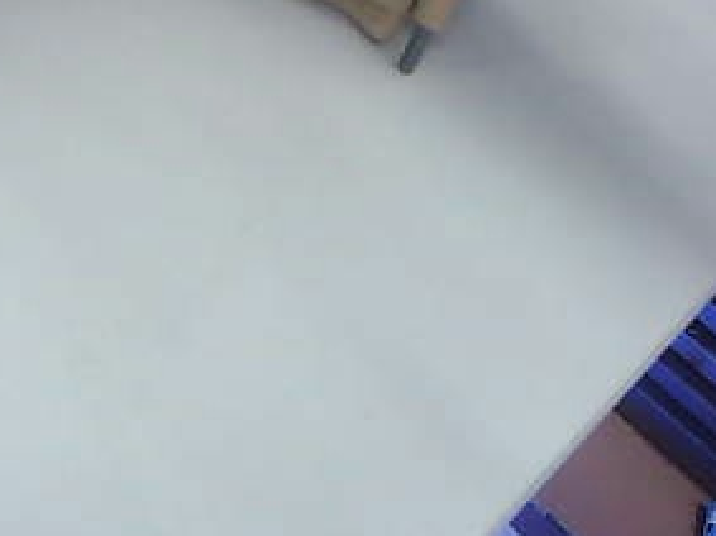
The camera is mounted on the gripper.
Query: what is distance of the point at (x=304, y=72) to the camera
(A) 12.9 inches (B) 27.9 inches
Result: (A)
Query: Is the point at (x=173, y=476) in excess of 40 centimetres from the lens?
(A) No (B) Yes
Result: (A)
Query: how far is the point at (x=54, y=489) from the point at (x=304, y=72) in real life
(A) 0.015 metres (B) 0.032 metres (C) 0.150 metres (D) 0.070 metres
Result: (C)
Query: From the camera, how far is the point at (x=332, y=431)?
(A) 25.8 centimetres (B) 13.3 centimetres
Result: (A)
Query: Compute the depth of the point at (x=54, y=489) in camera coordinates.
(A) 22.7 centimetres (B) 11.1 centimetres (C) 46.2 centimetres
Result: (A)
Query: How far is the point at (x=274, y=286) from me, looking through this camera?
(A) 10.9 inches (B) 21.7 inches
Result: (A)
